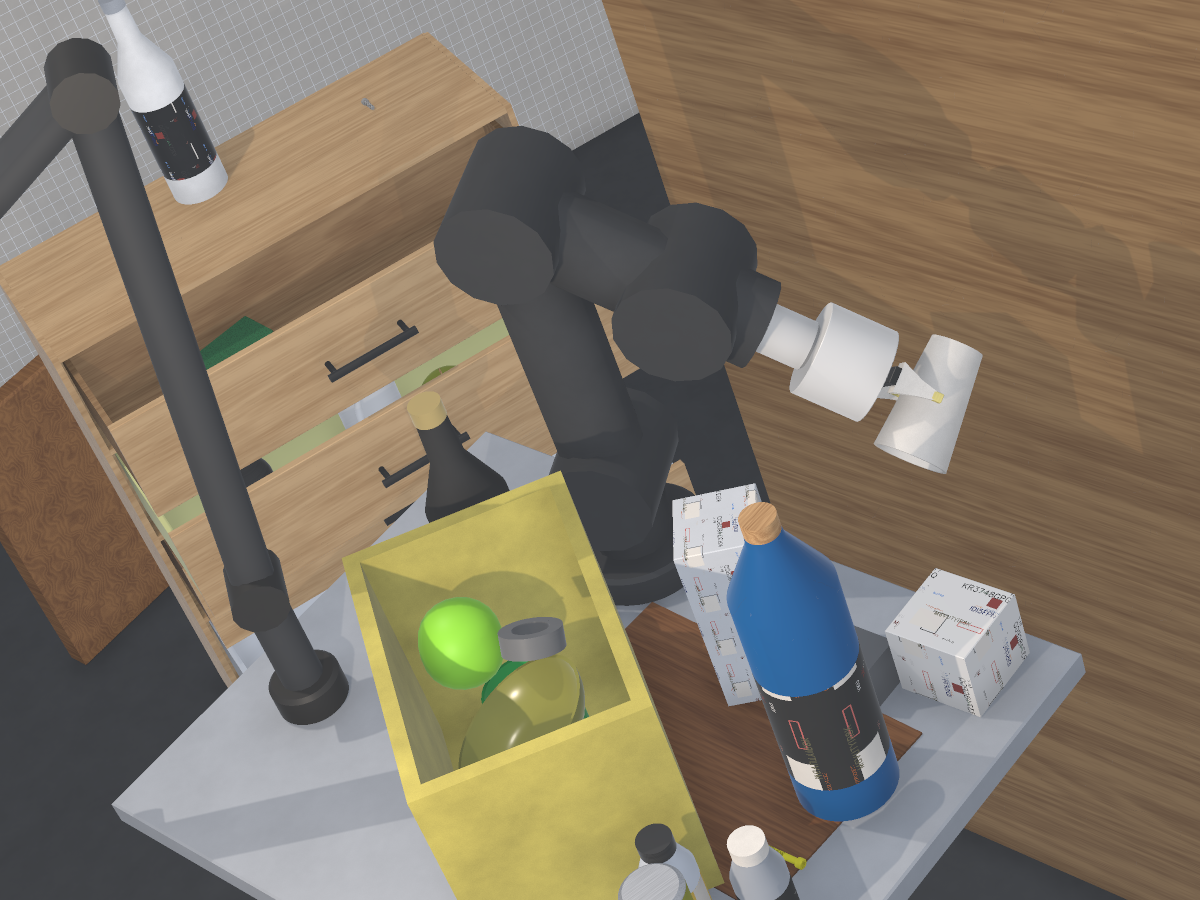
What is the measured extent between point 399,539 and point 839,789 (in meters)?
0.426

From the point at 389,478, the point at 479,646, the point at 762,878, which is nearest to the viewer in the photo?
the point at 762,878

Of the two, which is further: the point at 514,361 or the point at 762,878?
the point at 514,361

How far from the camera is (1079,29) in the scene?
214.8 cm

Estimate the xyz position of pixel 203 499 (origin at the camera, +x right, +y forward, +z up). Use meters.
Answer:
(-0.341, 2.190, -0.043)

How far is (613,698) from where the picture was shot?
2.255m

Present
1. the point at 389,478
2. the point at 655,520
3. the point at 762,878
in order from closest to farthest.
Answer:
the point at 762,878 < the point at 655,520 < the point at 389,478

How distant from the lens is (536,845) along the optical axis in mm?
1991

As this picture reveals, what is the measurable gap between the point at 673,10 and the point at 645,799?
867 mm

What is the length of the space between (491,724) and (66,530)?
75.11 inches

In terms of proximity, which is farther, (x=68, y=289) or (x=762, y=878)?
(x=68, y=289)

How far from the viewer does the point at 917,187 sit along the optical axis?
7.985ft

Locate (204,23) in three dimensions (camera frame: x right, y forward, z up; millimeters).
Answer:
(-648, 4173, 698)

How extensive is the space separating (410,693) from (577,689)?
18.4 centimetres

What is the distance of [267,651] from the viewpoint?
2.307 meters

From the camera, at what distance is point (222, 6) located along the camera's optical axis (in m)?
4.173

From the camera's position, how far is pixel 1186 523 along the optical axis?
2514mm

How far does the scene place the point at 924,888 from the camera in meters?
3.200

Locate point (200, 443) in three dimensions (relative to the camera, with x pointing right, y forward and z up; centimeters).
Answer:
(-33.6, 214.3, 0.5)

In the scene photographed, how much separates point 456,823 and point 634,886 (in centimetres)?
14.6

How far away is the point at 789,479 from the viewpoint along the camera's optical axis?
295.2 centimetres

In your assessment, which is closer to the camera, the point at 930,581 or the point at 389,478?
the point at 930,581

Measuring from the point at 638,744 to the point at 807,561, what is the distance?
0.191m
